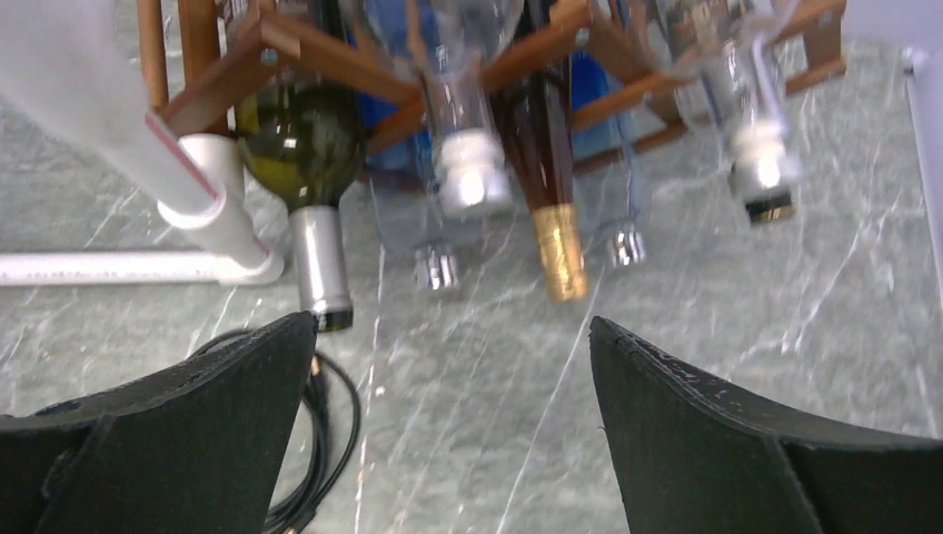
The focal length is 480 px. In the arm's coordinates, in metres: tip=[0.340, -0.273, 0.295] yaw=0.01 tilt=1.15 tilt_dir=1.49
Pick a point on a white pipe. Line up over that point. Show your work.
White pipe: pixel (142, 266)
Where the gripper would land: (398, 369)
Gap right in the picture ≈ -0.205 m
Gap up in the picture ≈ 0.074 m
Picture right, in the arm's axes = (cos(yaw), sin(yaw)) = (cos(0.01), sin(0.01)) = (1.000, 0.010)
Picture up, in the arm's axes = (-sin(yaw), cos(yaw)) = (-0.010, 1.000)
Move = gap right × picture right + gap up × picture up = -0.205 × (1.000, 0.010) + 0.074 × (-0.010, 1.000) = (-0.206, 0.072) m
Goal = tip + move = (0.340, -0.273) + (-0.206, 0.072) = (0.134, -0.201) m
Distance to move = √((-0.206)² + 0.072²) = 0.218 m
Lined up to begin with (within 0.02 m)? 0.218 ≥ 0.02, so no
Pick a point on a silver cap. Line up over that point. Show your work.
Silver cap: pixel (437, 261)
Where the gripper would land: (398, 369)
Gap right in the picture ≈ 0.021 m
Gap up in the picture ≈ 0.074 m
Picture right, in the arm's axes = (cos(yaw), sin(yaw)) = (cos(0.01), sin(0.01)) = (1.000, 0.010)
Picture up, in the arm's axes = (-sin(yaw), cos(yaw)) = (-0.010, 1.000)
Move = gap right × picture right + gap up × picture up = 0.021 × (1.000, 0.010) + 0.074 × (-0.010, 1.000) = (0.020, 0.074) m
Goal = tip + move = (0.340, -0.273) + (0.020, 0.074) = (0.360, -0.199) m
Distance to move = √(0.020² + 0.074²) = 0.077 m
Lined up to begin with (within 0.02 m)? 0.077 ≥ 0.02, so no
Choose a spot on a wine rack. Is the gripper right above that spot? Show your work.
Wine rack: pixel (276, 43)
Where the gripper would land: (398, 369)
Gap right in the picture ≈ -0.074 m
Gap up in the picture ≈ 0.130 m
Picture right, in the arm's axes = (cos(yaw), sin(yaw)) = (cos(0.01), sin(0.01)) = (1.000, 0.010)
Picture up, in the arm's axes = (-sin(yaw), cos(yaw)) = (-0.010, 1.000)
Move = gap right × picture right + gap up × picture up = -0.074 × (1.000, 0.010) + 0.130 × (-0.010, 1.000) = (-0.075, 0.129) m
Goal = tip + move = (0.340, -0.273) + (-0.075, 0.129) = (0.265, -0.144) m
Distance to move = √((-0.075)² + 0.129²) = 0.149 m
Lined up (within 0.02 m)? 0.149 ≥ 0.02, so no
